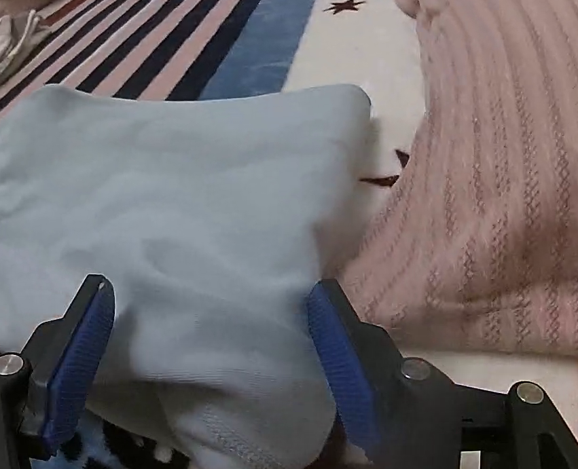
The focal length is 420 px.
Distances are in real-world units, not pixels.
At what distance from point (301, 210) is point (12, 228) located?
15.8cm

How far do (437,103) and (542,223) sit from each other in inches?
3.84

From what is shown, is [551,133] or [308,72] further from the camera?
[308,72]

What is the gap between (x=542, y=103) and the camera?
126 mm

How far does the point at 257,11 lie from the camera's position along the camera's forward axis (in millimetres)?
398

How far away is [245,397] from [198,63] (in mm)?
311

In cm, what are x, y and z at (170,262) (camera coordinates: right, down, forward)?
(-4.2, 1.1, 14.7)

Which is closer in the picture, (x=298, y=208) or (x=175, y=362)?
(x=175, y=362)

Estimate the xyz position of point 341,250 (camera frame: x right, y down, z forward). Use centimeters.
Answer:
(2.1, 0.6, 16.9)

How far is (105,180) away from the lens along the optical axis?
0.672ft

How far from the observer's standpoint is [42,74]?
42.1cm

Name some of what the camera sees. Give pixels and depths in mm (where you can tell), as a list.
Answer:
- pants [244,444]: 110 mm
- pink ribbed pillow [577,138]

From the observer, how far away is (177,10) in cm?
45.9

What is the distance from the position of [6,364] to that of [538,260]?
150mm

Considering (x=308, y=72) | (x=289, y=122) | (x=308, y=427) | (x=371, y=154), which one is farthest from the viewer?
(x=308, y=72)

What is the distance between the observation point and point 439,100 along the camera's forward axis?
0.19 m

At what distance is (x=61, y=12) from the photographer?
625 mm

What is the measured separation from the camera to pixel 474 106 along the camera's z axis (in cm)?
15.5
